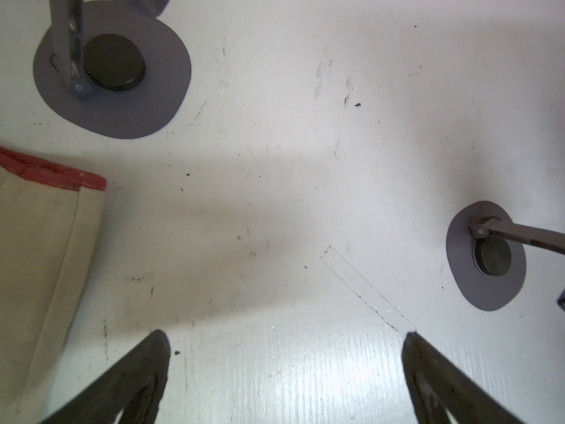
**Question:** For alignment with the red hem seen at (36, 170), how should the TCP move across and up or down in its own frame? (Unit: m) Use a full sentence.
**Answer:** The sideways and vertical offset from the gripper's axis to the red hem seen at (36, 170) is 0.128 metres left and 0.051 metres up.

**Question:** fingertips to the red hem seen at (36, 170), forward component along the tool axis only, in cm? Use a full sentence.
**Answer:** The forward distance from the fingertips along the gripper's pointing direction to the red hem seen at (36, 170) is 5.9 centimetres.

